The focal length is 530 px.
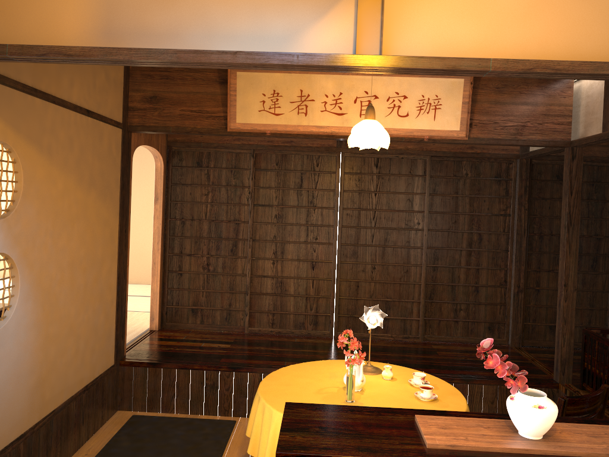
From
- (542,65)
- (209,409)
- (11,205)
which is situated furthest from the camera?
(209,409)

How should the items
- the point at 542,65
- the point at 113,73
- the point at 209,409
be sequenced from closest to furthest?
1. the point at 542,65
2. the point at 113,73
3. the point at 209,409

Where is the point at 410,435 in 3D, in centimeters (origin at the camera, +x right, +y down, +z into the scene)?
(42, 88, 209)

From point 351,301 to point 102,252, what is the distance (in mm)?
2684

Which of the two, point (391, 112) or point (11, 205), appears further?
point (391, 112)

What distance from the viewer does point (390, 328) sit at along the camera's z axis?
5.69 m

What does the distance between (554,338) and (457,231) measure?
156 centimetres

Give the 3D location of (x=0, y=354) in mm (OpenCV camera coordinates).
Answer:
(-1666, 774, 2892)

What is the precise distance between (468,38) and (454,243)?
374cm

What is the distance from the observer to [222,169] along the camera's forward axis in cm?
576

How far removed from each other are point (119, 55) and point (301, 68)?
76 cm

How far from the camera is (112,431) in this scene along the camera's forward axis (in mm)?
4206

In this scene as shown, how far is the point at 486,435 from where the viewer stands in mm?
2071

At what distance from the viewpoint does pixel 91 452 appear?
3.84m

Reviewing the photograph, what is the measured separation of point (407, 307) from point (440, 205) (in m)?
1.16

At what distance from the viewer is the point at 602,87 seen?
13.6 feet

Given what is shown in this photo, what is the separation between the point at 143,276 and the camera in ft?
28.6

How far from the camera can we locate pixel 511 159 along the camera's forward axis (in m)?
5.64

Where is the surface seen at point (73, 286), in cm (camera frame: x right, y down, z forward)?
(-163, 52, 371)

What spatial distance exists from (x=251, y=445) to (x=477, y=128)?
3057 millimetres

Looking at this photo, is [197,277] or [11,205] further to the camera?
[197,277]

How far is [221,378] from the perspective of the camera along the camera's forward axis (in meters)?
4.58

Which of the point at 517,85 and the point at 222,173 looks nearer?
the point at 517,85
